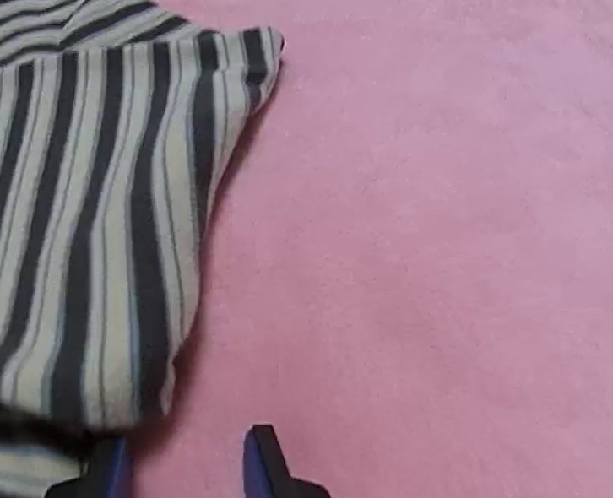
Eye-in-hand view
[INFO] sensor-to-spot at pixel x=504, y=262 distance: 0.155 m.
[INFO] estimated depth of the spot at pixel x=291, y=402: 0.123 m.
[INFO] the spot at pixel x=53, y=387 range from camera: 0.106 m.
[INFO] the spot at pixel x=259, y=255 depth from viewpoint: 0.148 m.
